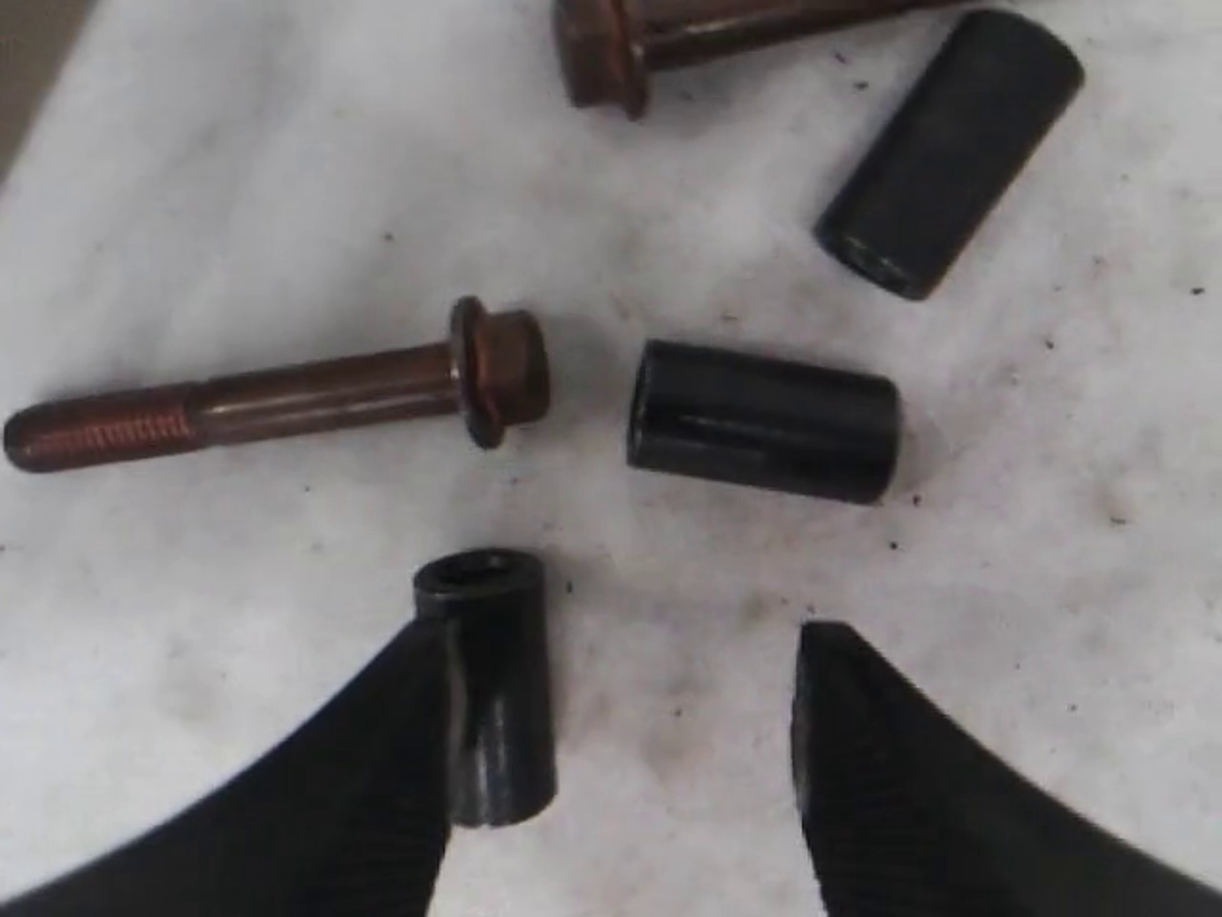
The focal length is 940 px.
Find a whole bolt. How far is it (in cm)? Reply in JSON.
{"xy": [289, 400], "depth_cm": 12.7}
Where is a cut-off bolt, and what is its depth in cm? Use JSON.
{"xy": [726, 29], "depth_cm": 11.9}
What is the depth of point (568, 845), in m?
0.148
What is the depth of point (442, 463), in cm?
13.8
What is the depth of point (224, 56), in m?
0.129
